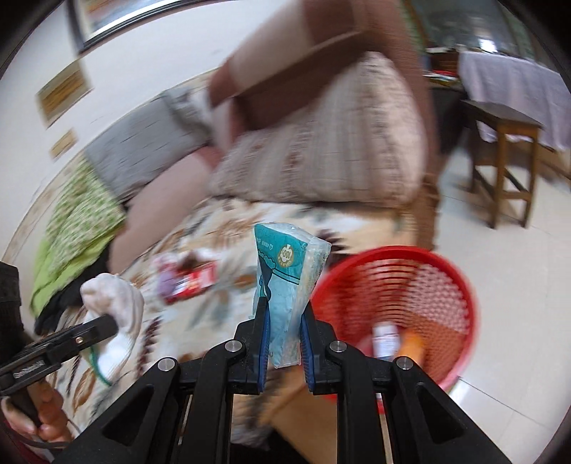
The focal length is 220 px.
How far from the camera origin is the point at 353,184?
0.35 metres

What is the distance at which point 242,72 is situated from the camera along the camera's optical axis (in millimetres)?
597

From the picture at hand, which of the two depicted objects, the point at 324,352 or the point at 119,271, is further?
the point at 119,271

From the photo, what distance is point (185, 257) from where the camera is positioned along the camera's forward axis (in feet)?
1.56

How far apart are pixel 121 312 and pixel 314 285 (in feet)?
0.51

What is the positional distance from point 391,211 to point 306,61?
17.24 inches

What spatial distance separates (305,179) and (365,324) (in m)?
0.31

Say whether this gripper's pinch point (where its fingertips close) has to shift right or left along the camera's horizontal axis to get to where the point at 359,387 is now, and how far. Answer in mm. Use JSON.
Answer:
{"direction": "right", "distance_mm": 25}

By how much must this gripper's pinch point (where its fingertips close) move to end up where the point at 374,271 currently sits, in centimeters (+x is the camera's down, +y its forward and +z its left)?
(-0.2, 16.2, -13.0)

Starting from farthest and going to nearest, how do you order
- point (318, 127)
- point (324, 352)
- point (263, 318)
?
point (318, 127)
point (263, 318)
point (324, 352)

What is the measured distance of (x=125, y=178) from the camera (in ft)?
2.41

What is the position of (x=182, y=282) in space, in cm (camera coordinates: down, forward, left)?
(7.3, 41.5, 20.5)

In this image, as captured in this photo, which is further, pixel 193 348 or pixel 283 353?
pixel 193 348

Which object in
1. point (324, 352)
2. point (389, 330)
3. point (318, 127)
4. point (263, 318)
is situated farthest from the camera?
point (318, 127)

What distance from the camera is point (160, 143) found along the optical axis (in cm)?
80.5

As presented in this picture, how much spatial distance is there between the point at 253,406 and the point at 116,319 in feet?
0.78

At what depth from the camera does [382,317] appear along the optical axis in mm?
342

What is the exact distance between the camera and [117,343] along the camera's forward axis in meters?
0.13

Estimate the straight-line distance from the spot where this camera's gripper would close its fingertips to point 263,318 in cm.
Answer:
3.0

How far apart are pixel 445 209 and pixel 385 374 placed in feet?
3.56

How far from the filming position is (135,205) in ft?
2.49

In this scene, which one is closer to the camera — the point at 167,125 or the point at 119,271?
the point at 119,271

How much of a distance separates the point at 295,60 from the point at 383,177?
0.41 m

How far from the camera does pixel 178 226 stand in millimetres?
782

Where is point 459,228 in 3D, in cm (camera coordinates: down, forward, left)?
(-7.8, 71.1, -76.3)

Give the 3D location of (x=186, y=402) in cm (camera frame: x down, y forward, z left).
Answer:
(6.0, 6.2, 3.6)

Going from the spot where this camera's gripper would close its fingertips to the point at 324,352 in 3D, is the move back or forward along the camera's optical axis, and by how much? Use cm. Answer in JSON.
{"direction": "back", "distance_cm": 5.0}
